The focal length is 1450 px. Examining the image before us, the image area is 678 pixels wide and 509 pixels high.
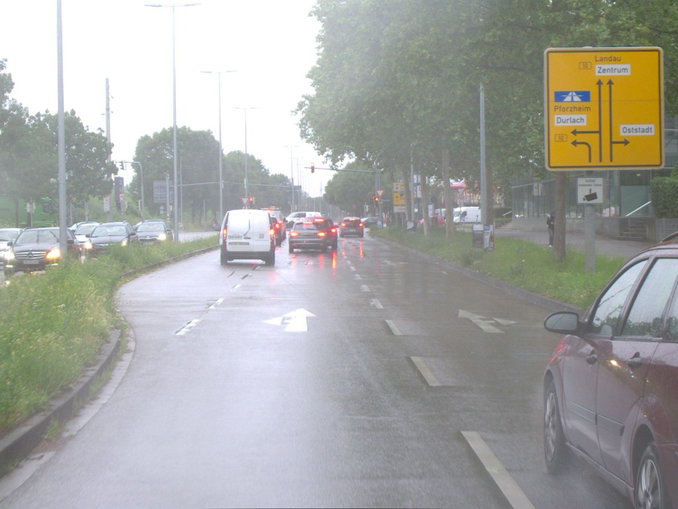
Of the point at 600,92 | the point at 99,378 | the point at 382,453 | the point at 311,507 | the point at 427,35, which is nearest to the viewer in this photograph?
the point at 311,507

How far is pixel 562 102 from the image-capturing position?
31885 mm

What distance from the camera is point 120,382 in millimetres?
13577

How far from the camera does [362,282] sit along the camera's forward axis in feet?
106

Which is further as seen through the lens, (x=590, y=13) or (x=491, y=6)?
(x=491, y=6)

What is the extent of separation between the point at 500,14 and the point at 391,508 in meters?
28.8

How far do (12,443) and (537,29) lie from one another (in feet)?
101

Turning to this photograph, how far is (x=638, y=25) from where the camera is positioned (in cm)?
3343

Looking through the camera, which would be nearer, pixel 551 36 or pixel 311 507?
pixel 311 507

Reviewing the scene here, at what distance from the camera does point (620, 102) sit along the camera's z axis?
1255 inches

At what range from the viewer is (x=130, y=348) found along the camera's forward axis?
1626 cm

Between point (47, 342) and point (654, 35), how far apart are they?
88.0 feet

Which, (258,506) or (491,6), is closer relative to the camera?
(258,506)

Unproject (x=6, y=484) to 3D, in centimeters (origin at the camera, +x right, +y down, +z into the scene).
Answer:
(-195, 134, 850)

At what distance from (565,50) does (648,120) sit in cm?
238

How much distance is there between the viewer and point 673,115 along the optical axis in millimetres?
31891

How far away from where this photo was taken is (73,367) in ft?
38.5

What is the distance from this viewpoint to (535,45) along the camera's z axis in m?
32.0

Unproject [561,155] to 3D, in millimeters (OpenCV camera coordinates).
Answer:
(4879, -2168, 31934)

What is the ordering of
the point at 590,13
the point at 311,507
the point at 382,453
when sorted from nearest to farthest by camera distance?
the point at 311,507 → the point at 382,453 → the point at 590,13

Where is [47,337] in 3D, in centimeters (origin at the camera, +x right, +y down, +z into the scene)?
(-277, 78, 1373)

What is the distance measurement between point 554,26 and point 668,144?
3575 mm

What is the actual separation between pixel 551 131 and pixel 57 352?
21.9 meters
